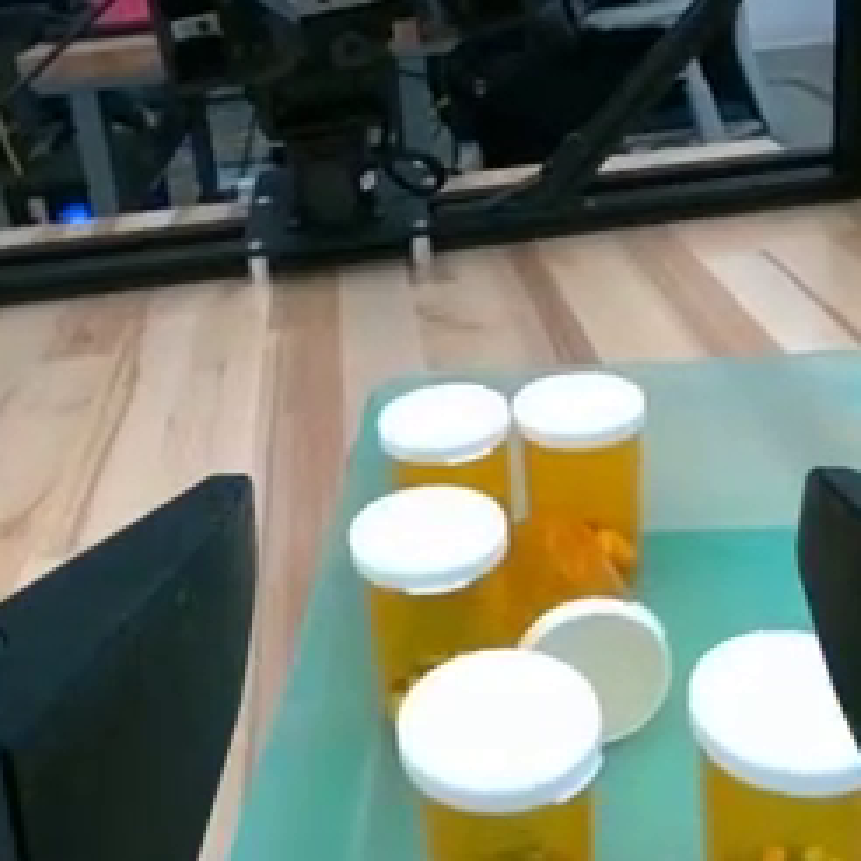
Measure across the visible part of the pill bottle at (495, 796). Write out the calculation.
Actual size ≈ 3.6 cm
Edges: (421, 796), (589, 796)
Size in the image = 589 − 421 = 168 px
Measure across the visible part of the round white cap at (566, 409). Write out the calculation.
Actual size ≈ 4.5 cm
Edges: (512, 409), (645, 409)
Size in the image = 645 − 512 = 133 px
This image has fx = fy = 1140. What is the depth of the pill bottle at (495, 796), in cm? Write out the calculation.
Distance from the camera = focal length × actual size ÷ size in the image = 1140 × 3.6 ÷ 168 = 24.4 cm
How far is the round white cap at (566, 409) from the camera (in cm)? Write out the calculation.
Distance from the camera = focal length × actual size ÷ size in the image = 1140 × 4.5 ÷ 133 = 38.6 cm
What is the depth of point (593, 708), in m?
0.252
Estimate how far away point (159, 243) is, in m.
0.801
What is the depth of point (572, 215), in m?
0.785
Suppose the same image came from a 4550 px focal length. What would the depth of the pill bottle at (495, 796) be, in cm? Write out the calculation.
Distance from the camera = focal length × actual size ÷ size in the image = 4550 × 3.6 ÷ 168 = 97.5 cm
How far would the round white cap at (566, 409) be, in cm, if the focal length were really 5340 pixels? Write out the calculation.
Distance from the camera = focal length × actual size ÷ size in the image = 5340 × 4.5 ÷ 133 = 180.7 cm
